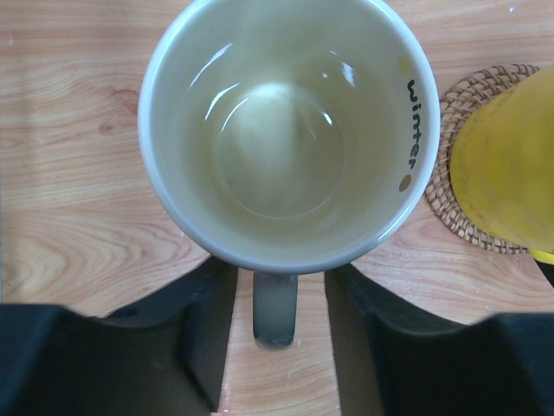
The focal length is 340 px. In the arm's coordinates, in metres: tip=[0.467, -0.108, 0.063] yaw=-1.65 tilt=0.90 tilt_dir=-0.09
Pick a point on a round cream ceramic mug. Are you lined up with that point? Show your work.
Round cream ceramic mug: at (289, 113)
Spot straight below the gripper: (280, 253)
Offset right in the image ≈ 0.002 m
Offset up in the image ≈ 0.059 m
Image right, in the arm's axes = (cos(yaw), sin(yaw)) = (cos(-1.65), sin(-1.65)) = (-0.079, -0.997)
Image up, in the arm's axes = (-sin(yaw), cos(yaw)) = (0.997, -0.079)
Move = offset right × image right + offset up × image up = 0.002 × (-0.079, -0.997) + 0.059 × (0.997, -0.079) = (0.059, -0.007) m
Goal = tip + move = (0.467, -0.108) + (0.059, -0.007) = (0.526, -0.115) m
Distance to move = √(0.059² + (-0.007)²) = 0.059 m
Lined up (within 0.02 m)? 0.059 ≥ 0.02, so no
